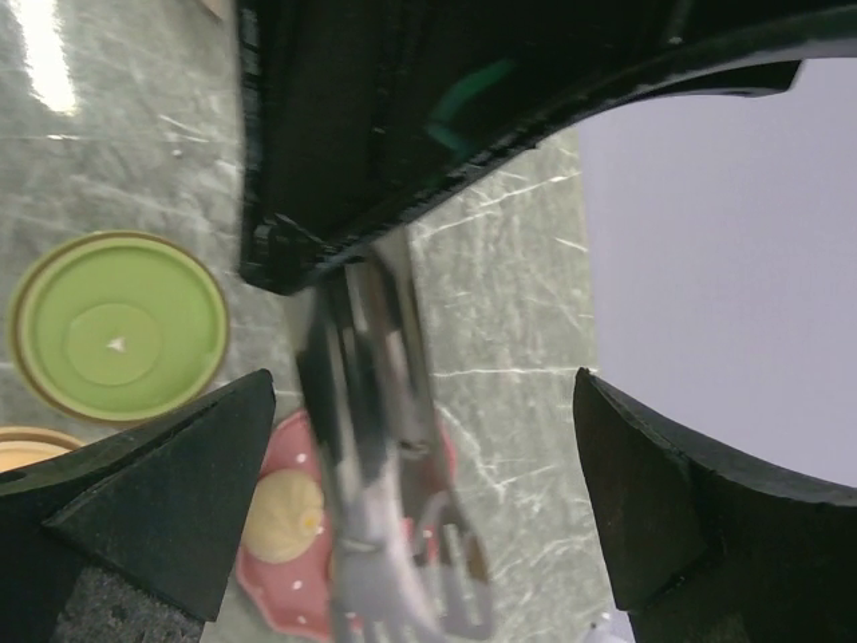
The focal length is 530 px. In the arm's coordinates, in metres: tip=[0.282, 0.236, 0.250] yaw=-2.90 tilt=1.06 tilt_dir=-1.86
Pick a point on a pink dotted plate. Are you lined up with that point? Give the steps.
Pink dotted plate: at (289, 592)
Where the gripper would land if lowered vertically: (182, 343)
Error right in the image ≈ 0.072 m
Error up in the image ≈ -0.185 m
Image right, in the arm's axes = (cos(yaw), sin(yaw)) = (cos(-2.90), sin(-2.90)) = (-0.971, -0.239)
Image up, in the arm's axes = (-sin(yaw), cos(yaw)) = (0.239, -0.971)
Move = error right × image right + error up × image up = 0.072 × (-0.971, -0.239) + (-0.185) × (0.239, -0.971) = (-0.114, 0.162) m
Target = tip + move = (0.282, 0.236) + (-0.114, 0.162) = (0.168, 0.398) m
Length of the move = √((-0.114)² + 0.162²) = 0.198 m
Lined up (within 0.02 m)? 0.198 ≥ 0.02, so no
